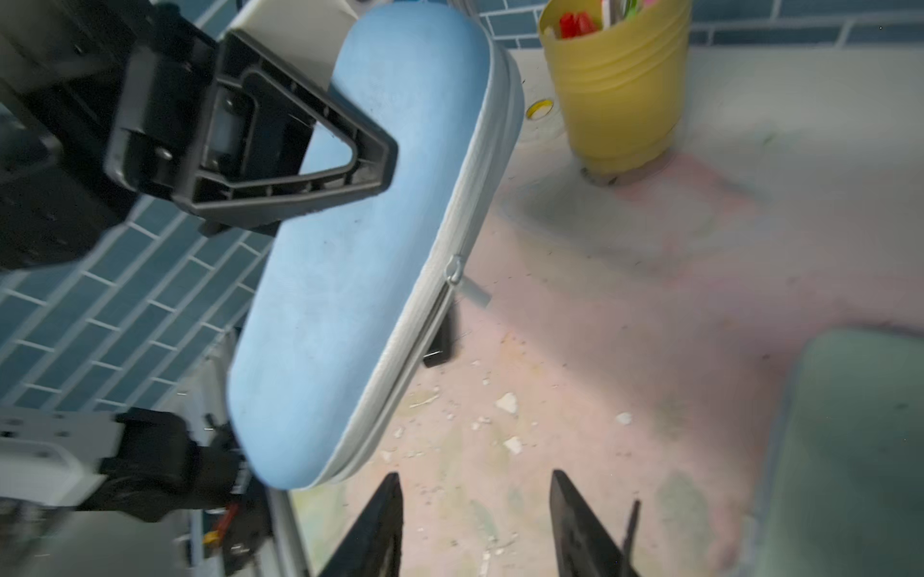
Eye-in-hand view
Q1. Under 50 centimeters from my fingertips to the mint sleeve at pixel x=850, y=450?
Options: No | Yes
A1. Yes

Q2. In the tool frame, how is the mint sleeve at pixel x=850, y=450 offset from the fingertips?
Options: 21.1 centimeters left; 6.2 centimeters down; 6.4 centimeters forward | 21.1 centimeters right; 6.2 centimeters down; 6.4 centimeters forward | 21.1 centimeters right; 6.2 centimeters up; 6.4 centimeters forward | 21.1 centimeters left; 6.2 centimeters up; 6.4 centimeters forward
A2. 21.1 centimeters right; 6.2 centimeters down; 6.4 centimeters forward

